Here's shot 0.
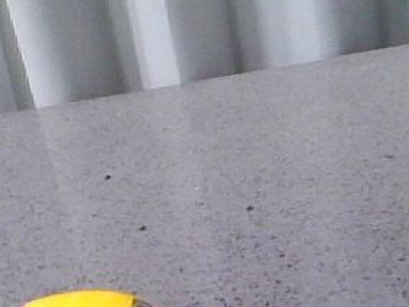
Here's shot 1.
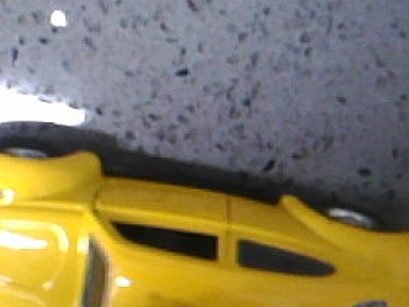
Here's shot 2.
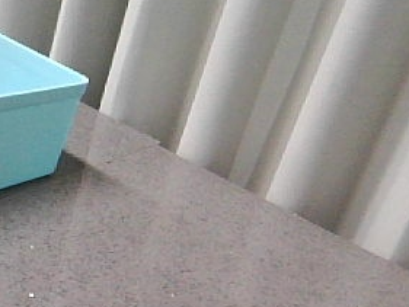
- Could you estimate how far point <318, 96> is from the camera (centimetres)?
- 73.5 cm.
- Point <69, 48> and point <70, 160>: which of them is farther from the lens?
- That would be point <69, 48>.
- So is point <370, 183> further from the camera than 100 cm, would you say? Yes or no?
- no
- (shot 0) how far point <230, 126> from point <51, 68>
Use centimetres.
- Somewhere around 21.7 cm.
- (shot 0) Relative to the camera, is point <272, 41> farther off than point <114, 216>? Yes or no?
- yes
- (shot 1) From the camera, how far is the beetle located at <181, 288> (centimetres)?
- Roughly 12.5 cm from the viewpoint.
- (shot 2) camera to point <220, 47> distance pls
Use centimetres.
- Looks like 78.0 cm.
